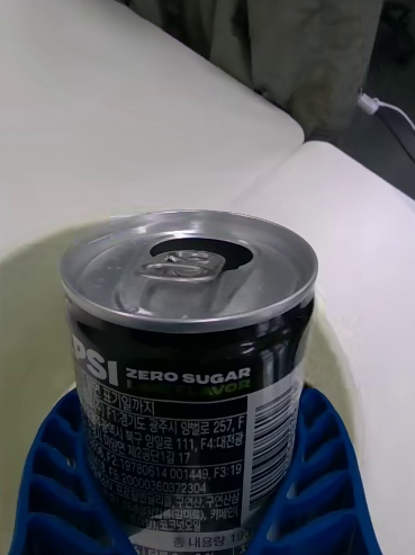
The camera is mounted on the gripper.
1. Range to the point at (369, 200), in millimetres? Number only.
595
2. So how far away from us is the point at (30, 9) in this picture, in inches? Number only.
25.5
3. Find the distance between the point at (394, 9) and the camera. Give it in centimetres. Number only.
221.0
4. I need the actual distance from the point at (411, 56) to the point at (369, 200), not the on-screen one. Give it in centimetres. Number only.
199.0
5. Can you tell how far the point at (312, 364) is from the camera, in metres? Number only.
0.236
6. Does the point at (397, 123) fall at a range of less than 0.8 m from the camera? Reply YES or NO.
NO
